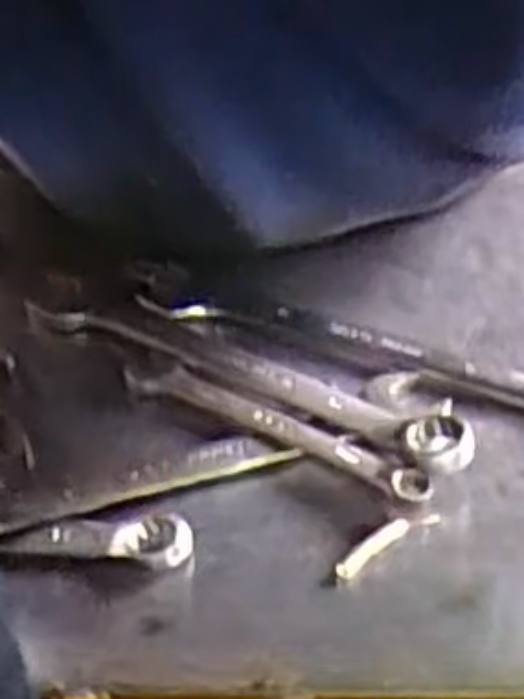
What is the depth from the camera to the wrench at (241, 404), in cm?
41.7
